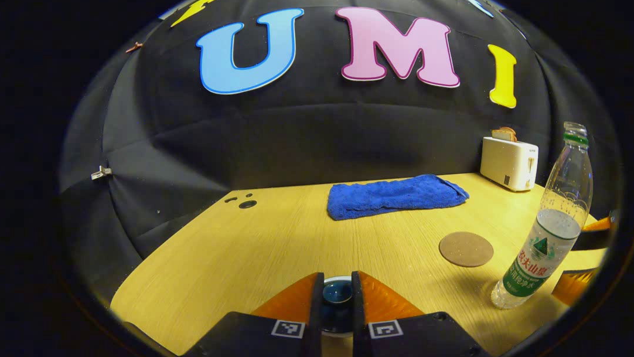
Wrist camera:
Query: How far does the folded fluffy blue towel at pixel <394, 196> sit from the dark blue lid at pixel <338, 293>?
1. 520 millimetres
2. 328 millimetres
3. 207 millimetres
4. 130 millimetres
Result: 2. 328 millimetres
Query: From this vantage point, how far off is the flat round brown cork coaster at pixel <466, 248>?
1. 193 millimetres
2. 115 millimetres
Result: 1. 193 millimetres
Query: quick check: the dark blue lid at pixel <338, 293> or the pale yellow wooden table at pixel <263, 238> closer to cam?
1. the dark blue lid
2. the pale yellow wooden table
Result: 1. the dark blue lid
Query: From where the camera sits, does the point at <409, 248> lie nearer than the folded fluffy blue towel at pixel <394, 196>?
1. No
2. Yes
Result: 2. Yes
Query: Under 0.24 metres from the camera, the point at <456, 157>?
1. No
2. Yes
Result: 1. No
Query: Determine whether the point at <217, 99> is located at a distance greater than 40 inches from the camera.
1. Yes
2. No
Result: 2. No
